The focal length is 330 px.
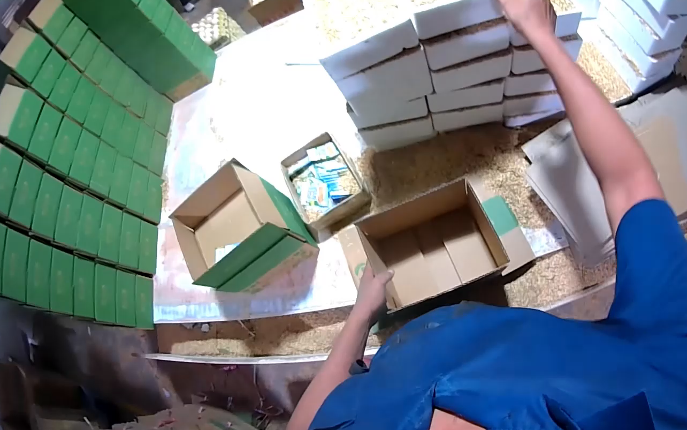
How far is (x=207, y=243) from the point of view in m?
0.806

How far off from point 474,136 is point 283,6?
145.6cm

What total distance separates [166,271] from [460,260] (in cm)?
96.7

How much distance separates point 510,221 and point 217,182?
2.345 feet

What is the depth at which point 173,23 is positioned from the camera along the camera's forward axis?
1053 millimetres

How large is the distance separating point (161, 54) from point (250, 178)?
2.798 ft

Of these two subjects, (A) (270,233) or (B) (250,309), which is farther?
(B) (250,309)

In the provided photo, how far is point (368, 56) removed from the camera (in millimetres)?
532

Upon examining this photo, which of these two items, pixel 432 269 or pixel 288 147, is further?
pixel 288 147

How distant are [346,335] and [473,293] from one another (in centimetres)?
34.7

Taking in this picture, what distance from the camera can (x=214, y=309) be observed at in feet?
3.092

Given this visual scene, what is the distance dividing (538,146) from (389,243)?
0.436 m

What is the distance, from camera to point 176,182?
118.5 cm

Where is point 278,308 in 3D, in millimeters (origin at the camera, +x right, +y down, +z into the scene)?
(-180, 258, 868)

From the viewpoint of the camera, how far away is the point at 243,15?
8.044ft

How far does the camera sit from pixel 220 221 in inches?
32.04

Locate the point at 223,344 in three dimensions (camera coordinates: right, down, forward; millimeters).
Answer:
(-410, 446, 1008)

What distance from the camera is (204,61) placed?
4.172 ft

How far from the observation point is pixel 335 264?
0.861m

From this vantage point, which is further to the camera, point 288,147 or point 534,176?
point 288,147

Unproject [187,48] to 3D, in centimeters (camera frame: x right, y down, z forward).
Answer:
(-69.1, -68.2, 116.3)

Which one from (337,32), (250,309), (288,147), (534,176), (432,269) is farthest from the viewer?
(288,147)

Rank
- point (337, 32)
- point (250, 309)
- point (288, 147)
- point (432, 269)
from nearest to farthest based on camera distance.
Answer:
1. point (337, 32)
2. point (432, 269)
3. point (250, 309)
4. point (288, 147)
